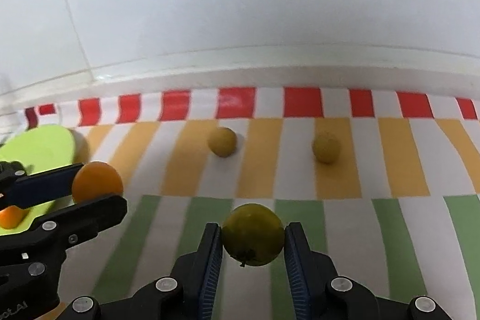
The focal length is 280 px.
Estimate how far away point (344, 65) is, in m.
0.292
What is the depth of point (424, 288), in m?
0.150
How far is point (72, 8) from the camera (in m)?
0.267
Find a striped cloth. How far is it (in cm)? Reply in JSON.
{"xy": [438, 200], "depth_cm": 19.9}
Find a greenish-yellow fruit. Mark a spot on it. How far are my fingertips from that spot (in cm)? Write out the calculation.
Where the fingertips would meet: at (255, 233), depth ≈ 12.9 cm
Greenish-yellow fruit: at (252, 233), depth ≈ 10.7 cm
Forward = object depth - fingertip depth = 10.7 - 12.9 = -2.2 cm
Right of the fingertips ≈ -0.1 cm
Down from the fingertips ≈ -0.6 cm
Distance = sqrt(forward^2 + right^2 + down^2) = sqrt((-2.2)^2 + (-0.1)^2 + (-0.6)^2) = 2.3 cm
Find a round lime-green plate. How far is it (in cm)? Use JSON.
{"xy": [42, 148], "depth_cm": 29.2}
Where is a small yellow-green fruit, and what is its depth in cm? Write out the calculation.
Location: (221, 140)
Edge pixels: (222, 127), (222, 157)
Span in the image = 157 - 127 = 30 px
True span ≈ 2.8 cm
Distance from the camera = focal length * true span / span in the image = 280 * 2.8 / 30 = 26.1 cm
